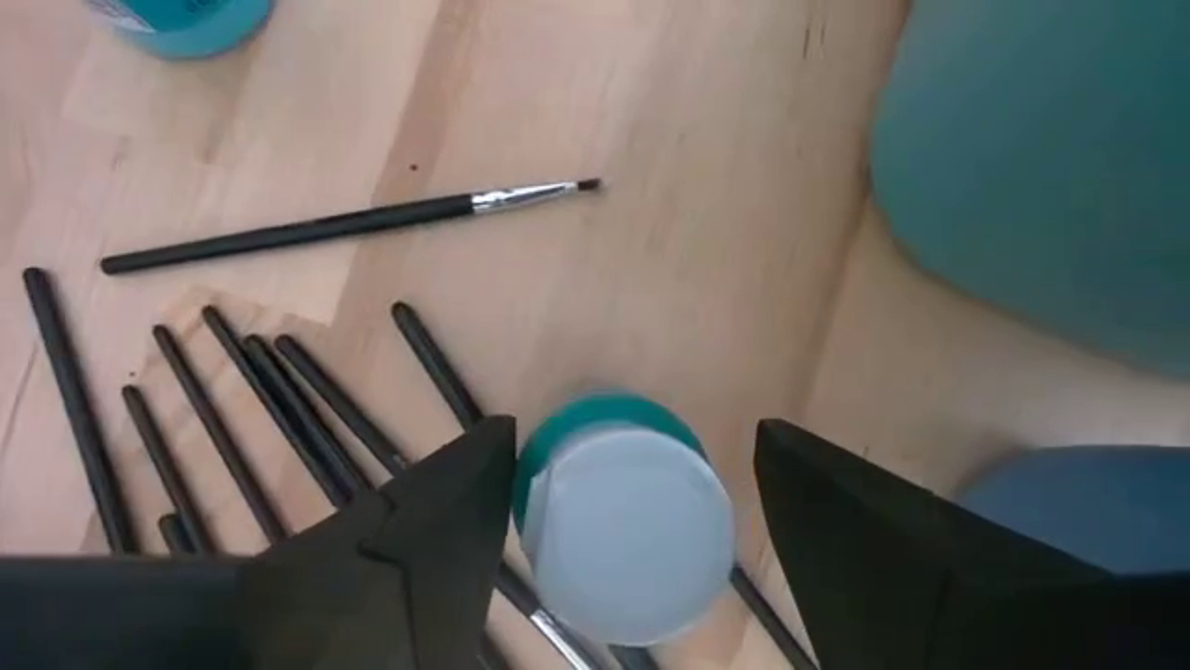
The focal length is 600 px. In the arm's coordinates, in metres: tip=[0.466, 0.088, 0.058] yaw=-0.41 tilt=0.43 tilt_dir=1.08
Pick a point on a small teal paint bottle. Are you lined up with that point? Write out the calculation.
Small teal paint bottle: pixel (623, 518)
Going straight down, the gripper lands at: (648, 441)
Error right in the picture ≈ -0.008 m
Error up in the picture ≈ -0.006 m
Picture right, in the arm's axes = (cos(yaw), sin(yaw)) = (cos(-0.41), sin(-0.41)) = (0.917, -0.399)
Picture up, in the arm's axes = (-sin(yaw), cos(yaw)) = (0.399, 0.917)
Move = error right × picture right + error up × picture up = -0.008 × (0.917, -0.399) + (-0.006) × (0.399, 0.917) = (-0.010, -0.002) m
Target = tip + move = (0.466, 0.088) + (-0.010, -0.002) = (0.456, 0.086) m
Distance to move = √((-0.010)² + (-0.002)²) = 0.010 m
Lined up (within 0.02 m)? 0.010 < 0.02, so yes
